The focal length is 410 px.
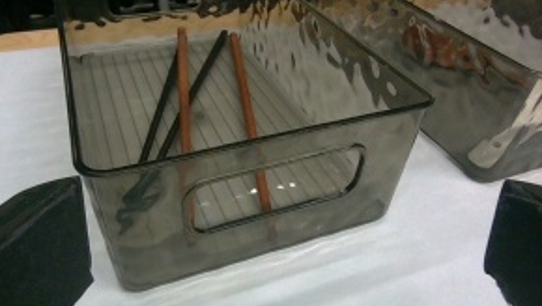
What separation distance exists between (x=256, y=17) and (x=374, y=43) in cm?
10.1

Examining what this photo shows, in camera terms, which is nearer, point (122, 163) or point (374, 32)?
point (122, 163)

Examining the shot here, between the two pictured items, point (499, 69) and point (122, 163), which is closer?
point (499, 69)

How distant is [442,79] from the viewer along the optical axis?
0.27 m

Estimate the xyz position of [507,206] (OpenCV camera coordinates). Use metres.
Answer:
(0.047, 0.011, 0.084)

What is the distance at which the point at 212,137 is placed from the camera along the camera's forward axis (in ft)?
0.92

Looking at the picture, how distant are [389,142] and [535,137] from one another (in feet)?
0.38

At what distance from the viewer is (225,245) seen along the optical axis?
18.8 cm

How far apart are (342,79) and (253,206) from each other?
9.5cm

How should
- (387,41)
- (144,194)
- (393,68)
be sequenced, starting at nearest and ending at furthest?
(144,194)
(393,68)
(387,41)

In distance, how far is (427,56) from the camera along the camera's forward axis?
0.28 m

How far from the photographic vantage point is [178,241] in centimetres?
17.3

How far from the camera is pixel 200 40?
0.39 m

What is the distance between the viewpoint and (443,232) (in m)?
0.23

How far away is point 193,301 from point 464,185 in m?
0.18

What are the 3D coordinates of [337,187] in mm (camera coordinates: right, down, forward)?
(40, 21, 249)

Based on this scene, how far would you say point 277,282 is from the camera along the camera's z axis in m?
0.20

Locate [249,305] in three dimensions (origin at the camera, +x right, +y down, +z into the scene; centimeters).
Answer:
(-1.0, 7.1, 18.5)

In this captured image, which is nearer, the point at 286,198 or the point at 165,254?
the point at 165,254

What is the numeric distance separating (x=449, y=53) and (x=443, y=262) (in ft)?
0.43

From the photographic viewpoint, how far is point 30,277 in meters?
0.06

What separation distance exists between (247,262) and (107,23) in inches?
10.32

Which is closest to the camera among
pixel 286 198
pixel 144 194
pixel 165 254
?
pixel 144 194
